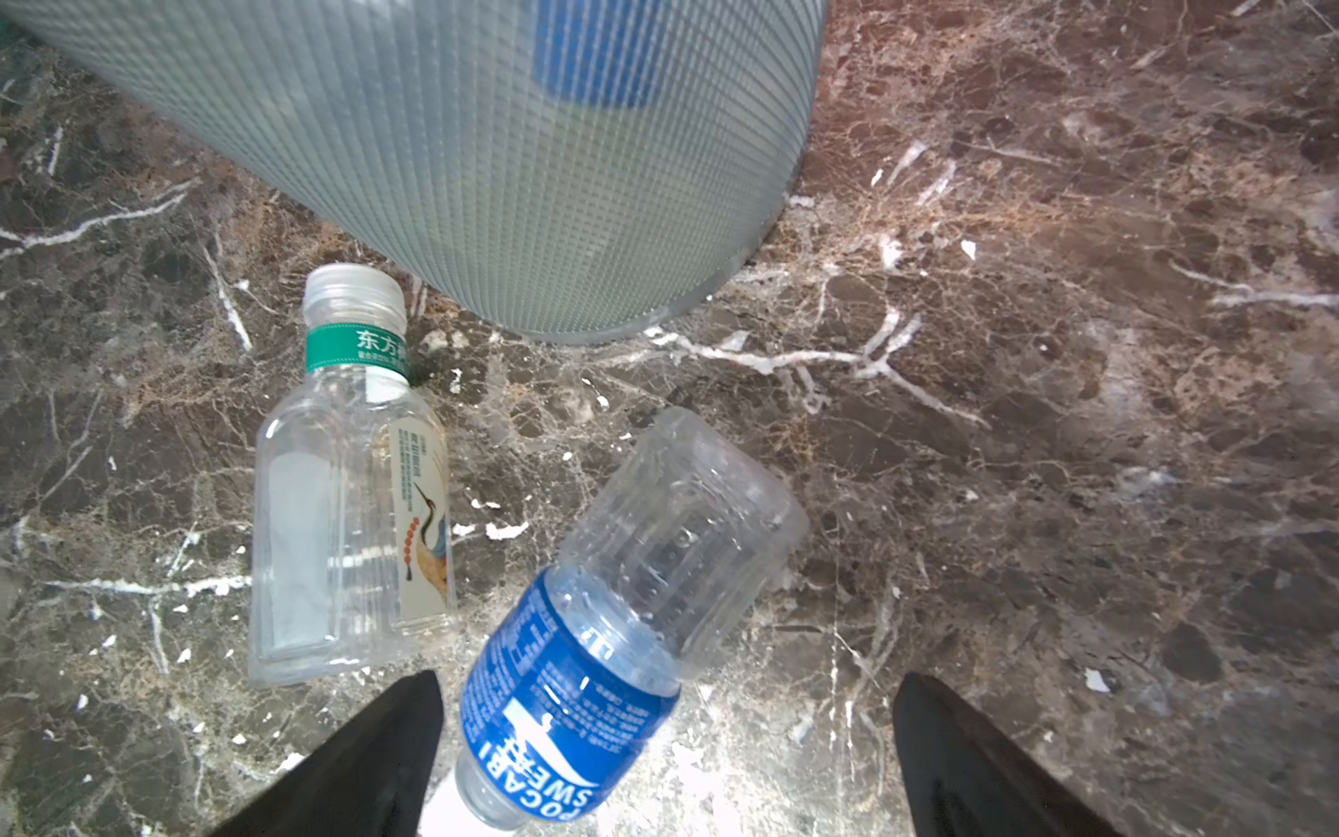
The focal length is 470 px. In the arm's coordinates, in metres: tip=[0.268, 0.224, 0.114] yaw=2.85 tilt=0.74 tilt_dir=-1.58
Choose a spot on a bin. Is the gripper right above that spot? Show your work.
Bin: at (506, 144)
Going straight down, the gripper lands at: (704, 646)
Gap right in the picture: about -0.030 m
Gap up in the picture: about 0.115 m
Picture right, in the arm's axes = (cos(yaw), sin(yaw)) = (cos(2.85), sin(2.85)) = (-0.958, 0.287)
Picture up, in the arm's axes = (-sin(yaw), cos(yaw)) = (-0.287, -0.958)
Move = gap right * picture right + gap up * picture up = -0.030 * (-0.958, 0.287) + 0.115 * (-0.287, -0.958) = (-0.004, -0.119) m
New position = tip + move = (0.268, 0.224) + (-0.004, -0.119) = (0.264, 0.105) m
Length of the move = sqrt((-0.004)^2 + (-0.119)^2) = 0.119 m
Lined up (within 0.02 m)? 0.119 >= 0.02, so no
